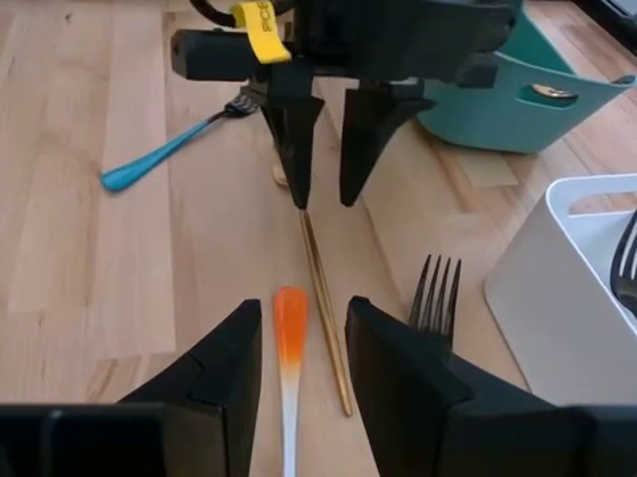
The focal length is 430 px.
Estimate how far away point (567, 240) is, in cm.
20.3
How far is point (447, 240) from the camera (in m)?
0.301
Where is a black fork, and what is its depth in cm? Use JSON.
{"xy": [434, 309], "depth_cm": 26.5}
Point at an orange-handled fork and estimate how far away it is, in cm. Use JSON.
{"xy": [289, 300], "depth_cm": 25.7}
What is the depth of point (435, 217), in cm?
31.2
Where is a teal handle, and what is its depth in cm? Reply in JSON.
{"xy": [118, 178], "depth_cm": 29.7}
